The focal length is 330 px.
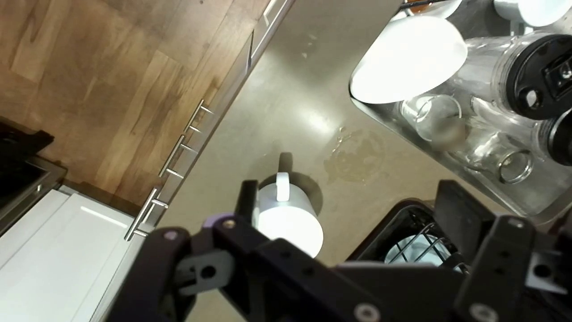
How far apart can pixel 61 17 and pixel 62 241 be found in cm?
77.1

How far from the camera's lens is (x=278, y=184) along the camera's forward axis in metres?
0.358

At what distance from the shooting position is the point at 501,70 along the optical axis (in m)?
0.392

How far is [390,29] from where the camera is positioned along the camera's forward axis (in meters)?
0.426

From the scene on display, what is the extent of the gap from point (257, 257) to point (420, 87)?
493 mm

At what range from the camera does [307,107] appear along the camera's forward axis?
0.378m

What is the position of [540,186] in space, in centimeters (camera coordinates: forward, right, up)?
(48.3, 37.1, -3.6)

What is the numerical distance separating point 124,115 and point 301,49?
1157mm

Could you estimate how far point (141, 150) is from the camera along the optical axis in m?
1.367

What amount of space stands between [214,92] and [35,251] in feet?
2.618

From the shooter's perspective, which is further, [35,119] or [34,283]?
[35,119]

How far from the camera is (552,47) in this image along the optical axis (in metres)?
0.358

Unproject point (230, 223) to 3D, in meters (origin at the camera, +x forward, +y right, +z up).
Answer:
(0.115, -0.020, -0.022)

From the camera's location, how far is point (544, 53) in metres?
0.359

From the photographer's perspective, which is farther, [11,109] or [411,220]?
[11,109]

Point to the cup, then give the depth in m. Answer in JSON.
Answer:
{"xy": [290, 226], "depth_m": 0.361}

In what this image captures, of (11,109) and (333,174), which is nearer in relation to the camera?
(333,174)

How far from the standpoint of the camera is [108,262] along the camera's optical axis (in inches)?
45.64
